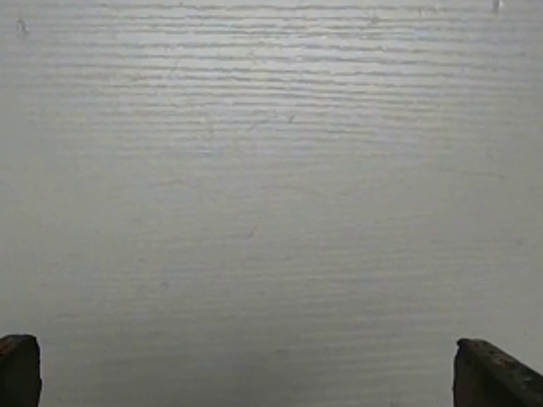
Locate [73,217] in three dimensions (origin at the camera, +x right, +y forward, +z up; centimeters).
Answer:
(-7.0, 26.6, -0.5)

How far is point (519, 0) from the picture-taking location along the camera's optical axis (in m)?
0.272

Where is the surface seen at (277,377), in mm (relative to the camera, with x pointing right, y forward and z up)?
(2, 272, -64)

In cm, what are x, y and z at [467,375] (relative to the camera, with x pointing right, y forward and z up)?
(3.6, 13.6, -3.2)

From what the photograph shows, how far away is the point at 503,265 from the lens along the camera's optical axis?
27.5 cm

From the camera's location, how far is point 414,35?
270 millimetres

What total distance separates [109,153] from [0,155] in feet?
0.124

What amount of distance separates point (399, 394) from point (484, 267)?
0.057m

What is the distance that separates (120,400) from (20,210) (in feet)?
0.254

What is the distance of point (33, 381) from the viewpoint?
14.8cm

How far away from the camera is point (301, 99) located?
26.9 centimetres

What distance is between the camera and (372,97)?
27.0 centimetres

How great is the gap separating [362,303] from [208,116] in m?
0.087

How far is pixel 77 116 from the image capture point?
10.42 inches

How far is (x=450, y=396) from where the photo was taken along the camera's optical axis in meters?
0.276

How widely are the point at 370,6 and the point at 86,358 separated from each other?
0.529 ft

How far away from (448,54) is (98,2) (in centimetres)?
12.4

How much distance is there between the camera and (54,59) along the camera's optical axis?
263mm
